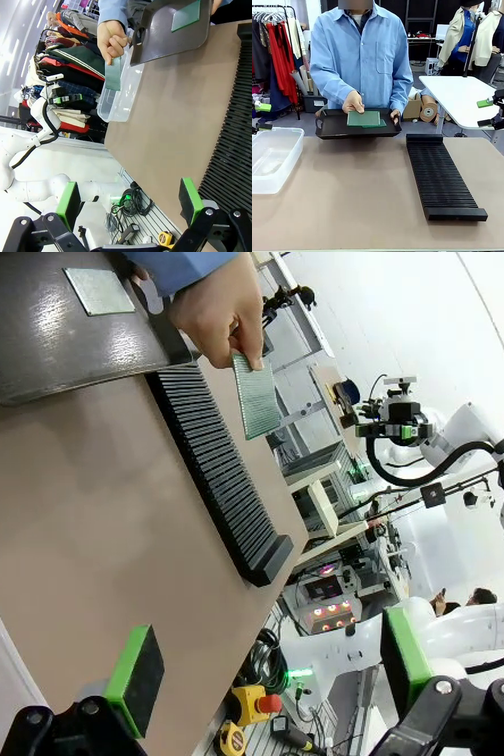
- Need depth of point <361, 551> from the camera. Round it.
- Around 10 feet.
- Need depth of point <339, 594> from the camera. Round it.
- Around 9 feet.
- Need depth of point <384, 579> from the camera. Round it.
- Around 10 feet.
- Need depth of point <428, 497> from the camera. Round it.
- Around 8 feet.
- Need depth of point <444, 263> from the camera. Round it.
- Around 9 feet.
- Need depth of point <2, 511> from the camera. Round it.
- Around 1 foot.
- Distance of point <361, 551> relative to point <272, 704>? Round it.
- roughly 8 feet
